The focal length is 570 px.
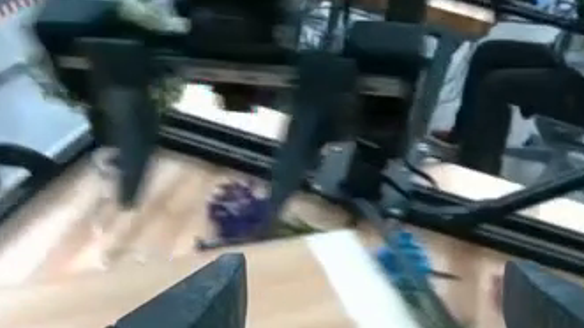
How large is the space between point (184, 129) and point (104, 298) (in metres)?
0.460

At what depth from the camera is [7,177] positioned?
716 millimetres

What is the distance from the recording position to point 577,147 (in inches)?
81.07

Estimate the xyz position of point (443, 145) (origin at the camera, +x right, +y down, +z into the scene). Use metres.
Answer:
(0.659, -0.080, 2.445)

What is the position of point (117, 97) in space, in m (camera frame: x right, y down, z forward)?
(-0.078, -0.029, 0.263)

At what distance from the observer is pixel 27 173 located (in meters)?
0.707

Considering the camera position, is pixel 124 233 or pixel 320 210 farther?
pixel 320 210

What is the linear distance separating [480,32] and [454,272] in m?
1.073

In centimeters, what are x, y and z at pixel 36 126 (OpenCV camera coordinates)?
(-98.4, -14.5, 228.0)

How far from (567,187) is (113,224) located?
0.540 metres

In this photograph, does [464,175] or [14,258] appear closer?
[14,258]

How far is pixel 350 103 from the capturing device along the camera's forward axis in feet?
0.855

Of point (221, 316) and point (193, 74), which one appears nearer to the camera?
point (221, 316)

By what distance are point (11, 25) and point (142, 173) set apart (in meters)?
3.032

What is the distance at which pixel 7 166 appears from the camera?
0.709 meters

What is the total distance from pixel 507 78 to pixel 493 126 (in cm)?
19.5

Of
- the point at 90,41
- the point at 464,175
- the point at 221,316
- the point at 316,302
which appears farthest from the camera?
the point at 464,175

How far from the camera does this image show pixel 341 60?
0.246 m

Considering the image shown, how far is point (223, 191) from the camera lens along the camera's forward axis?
28.75 inches

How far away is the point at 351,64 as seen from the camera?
24.8cm

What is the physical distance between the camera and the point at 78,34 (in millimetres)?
267

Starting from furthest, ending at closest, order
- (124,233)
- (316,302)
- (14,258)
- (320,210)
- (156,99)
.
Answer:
(320,210) → (124,233) → (14,258) → (316,302) → (156,99)

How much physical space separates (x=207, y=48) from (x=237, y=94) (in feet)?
0.096
